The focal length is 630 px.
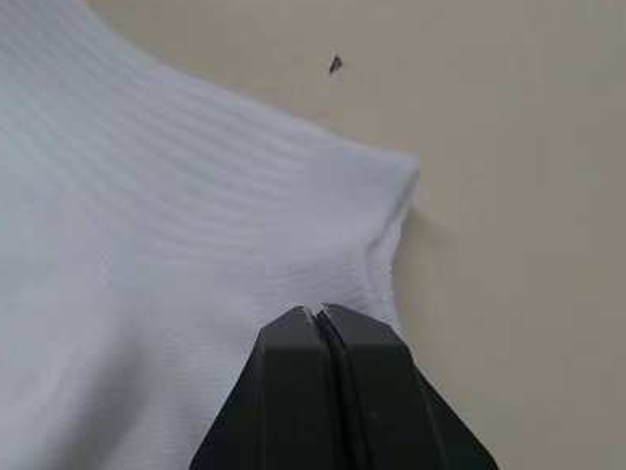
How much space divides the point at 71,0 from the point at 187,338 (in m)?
0.092

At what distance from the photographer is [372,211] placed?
117mm

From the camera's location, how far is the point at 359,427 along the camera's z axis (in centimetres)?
6.4

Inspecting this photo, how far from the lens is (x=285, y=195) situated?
0.395ft

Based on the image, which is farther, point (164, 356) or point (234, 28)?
point (234, 28)

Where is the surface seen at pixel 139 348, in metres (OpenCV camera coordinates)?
(-0.028, 0.018, 0.099)

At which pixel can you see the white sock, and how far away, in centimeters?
(58, 280), 10.8 centimeters

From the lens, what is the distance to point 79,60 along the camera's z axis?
14.1cm

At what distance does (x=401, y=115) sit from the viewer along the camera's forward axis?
150 millimetres

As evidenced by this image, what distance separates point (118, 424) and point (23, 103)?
3.20 inches

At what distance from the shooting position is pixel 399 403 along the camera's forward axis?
2.65 inches

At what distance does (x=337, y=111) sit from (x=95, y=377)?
85 millimetres

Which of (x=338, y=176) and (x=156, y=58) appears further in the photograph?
(x=156, y=58)

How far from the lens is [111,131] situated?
131mm

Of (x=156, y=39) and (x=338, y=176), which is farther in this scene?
(x=156, y=39)

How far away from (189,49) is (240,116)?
0.129 ft

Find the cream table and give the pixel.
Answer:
(588, 119)

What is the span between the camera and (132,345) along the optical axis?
98mm

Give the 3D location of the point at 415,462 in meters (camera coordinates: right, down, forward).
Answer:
(0.010, 0.022, 0.061)
